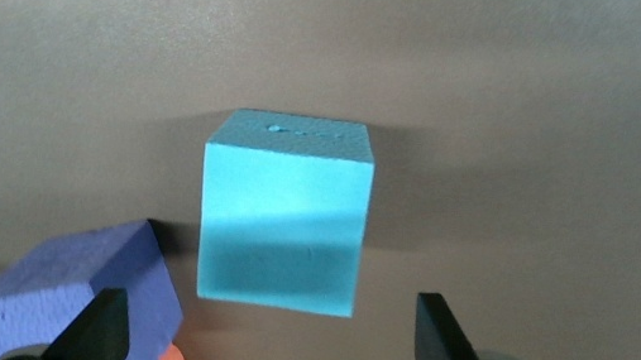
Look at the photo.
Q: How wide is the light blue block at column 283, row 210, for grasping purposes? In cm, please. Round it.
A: 6 centimetres.
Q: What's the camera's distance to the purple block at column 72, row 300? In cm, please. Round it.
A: 19 centimetres.
